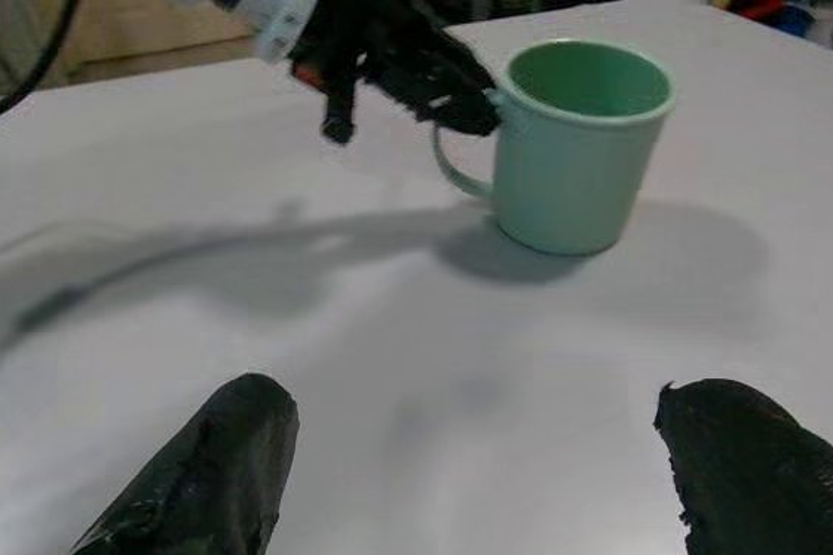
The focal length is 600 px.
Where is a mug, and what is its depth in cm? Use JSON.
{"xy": [575, 147], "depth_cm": 27.9}
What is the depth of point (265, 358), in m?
0.276
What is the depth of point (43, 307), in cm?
30.0
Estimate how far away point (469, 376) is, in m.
0.270
